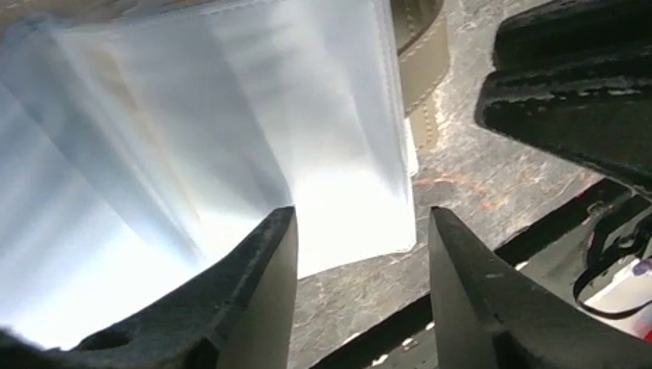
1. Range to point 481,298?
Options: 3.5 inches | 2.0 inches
3.5 inches
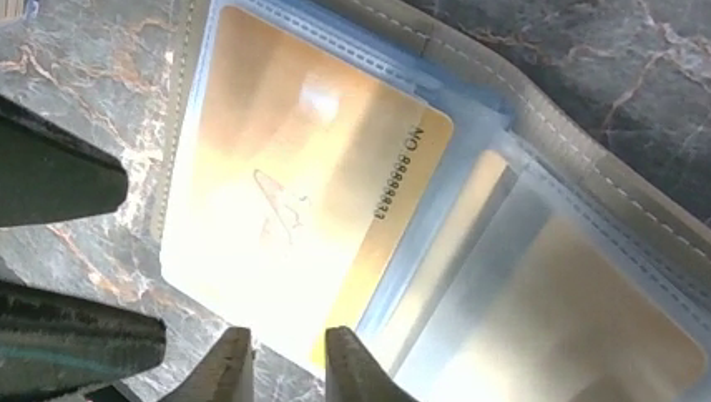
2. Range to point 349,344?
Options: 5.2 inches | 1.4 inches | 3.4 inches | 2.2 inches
5.2 inches
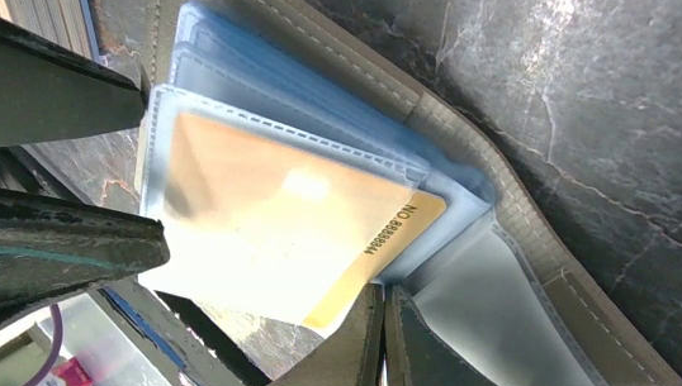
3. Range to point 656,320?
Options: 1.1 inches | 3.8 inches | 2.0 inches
3.8 inches
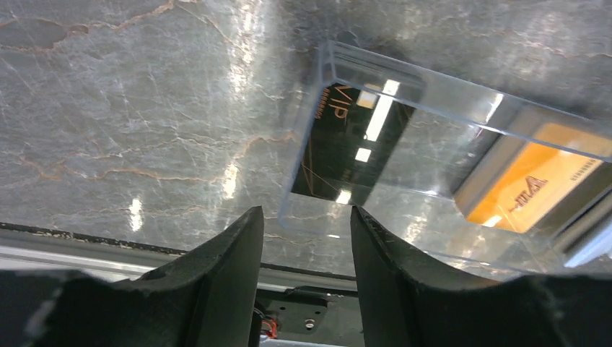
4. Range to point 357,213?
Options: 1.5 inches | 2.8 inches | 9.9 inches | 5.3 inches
5.3 inches
